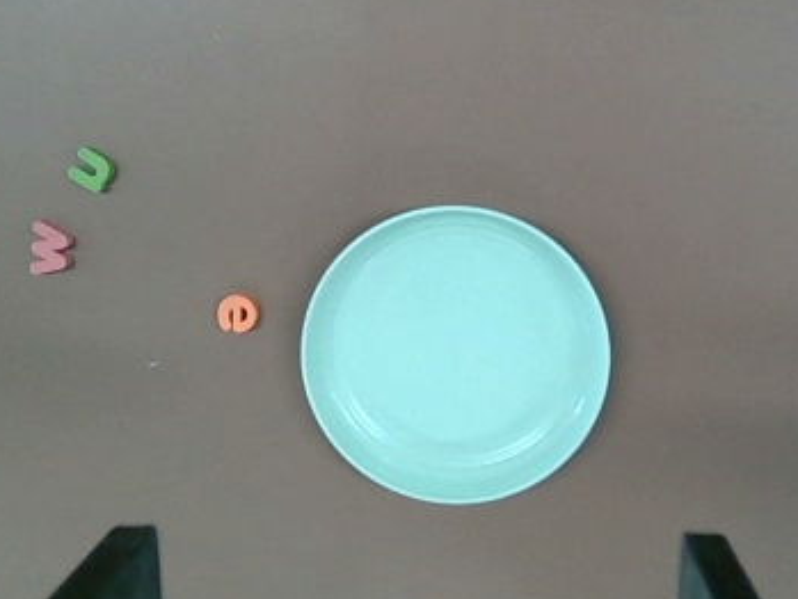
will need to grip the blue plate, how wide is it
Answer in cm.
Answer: 19.8 cm
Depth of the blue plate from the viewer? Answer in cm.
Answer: 58.9 cm
